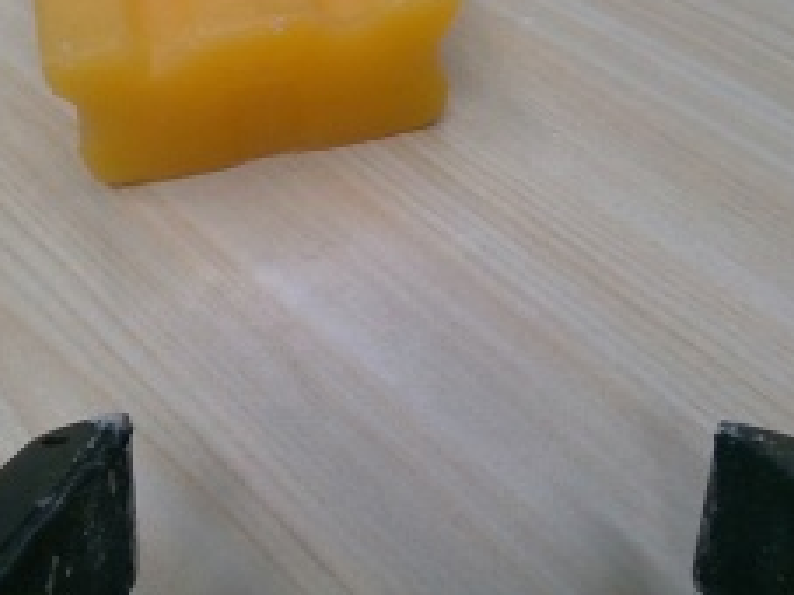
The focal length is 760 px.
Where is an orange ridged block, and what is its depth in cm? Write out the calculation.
Pixel: (215, 75)
Edge pixels: (50, 84), (445, 84)
Span in pixels = 445 - 50 = 395 px
Real span ≈ 7.0 cm
Distance from the camera = focal length * real span / span in pixels = 760 * 7.0 / 395 = 13.5 cm
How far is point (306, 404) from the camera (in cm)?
12.7
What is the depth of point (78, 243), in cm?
14.3
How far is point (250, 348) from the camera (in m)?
0.132
